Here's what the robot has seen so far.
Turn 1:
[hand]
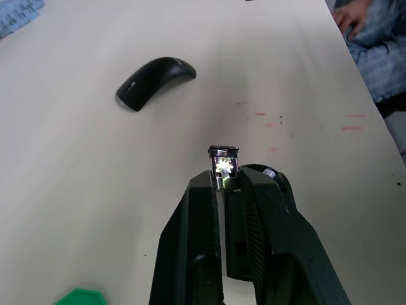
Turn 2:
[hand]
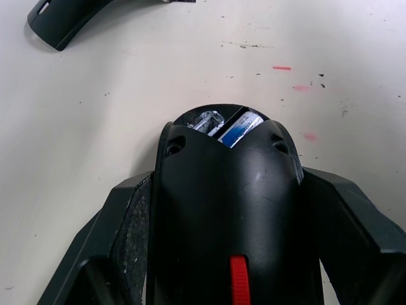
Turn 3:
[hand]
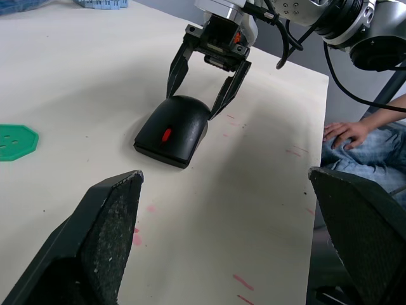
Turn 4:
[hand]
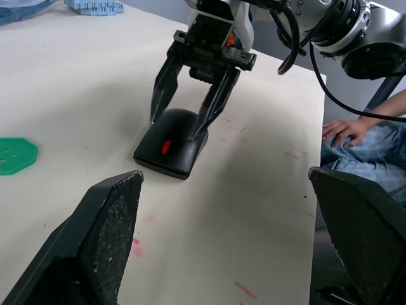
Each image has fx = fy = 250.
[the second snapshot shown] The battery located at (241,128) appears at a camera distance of 102 millimeters.
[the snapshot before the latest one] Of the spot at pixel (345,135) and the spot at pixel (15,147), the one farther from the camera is the spot at pixel (345,135).
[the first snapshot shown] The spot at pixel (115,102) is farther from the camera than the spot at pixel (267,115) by 47 millimeters.
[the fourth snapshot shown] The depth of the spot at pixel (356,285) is 74 millimeters.
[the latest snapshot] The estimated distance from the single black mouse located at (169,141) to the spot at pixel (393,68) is 271 millimeters.
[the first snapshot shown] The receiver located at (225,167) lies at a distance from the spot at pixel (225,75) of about 263 millimeters.
